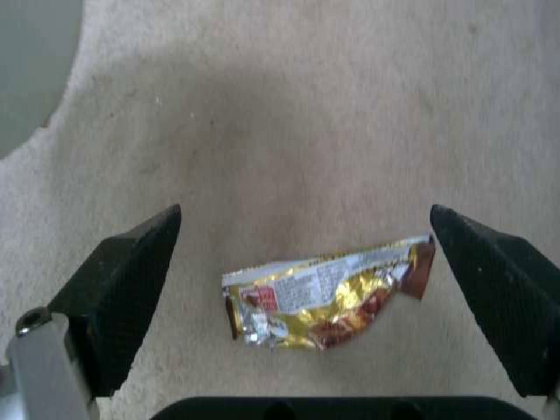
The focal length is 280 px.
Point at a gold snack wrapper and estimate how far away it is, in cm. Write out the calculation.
Position in the image: (315, 302)
Endpoints: (229, 318), (426, 283)
Size in pixels = sqrt((426 - 229)**2 + (318 - 283)**2) = 200 px
Physical size ~ 19.6 cm
Distance = focal length * physical size / size in pixels = 280 * 19.6 / 200 = 27.4 cm
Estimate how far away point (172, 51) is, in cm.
38.9
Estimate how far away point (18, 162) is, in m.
0.361
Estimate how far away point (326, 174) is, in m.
0.333
